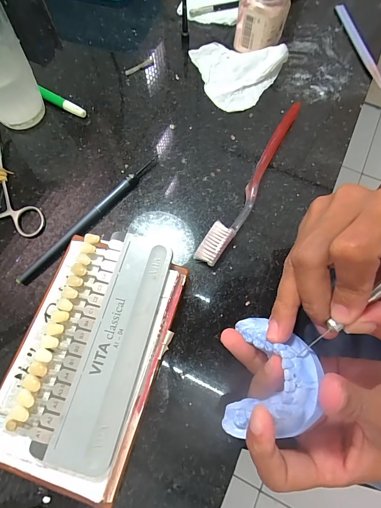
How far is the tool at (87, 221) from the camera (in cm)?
23.6
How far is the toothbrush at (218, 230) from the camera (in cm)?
24.6
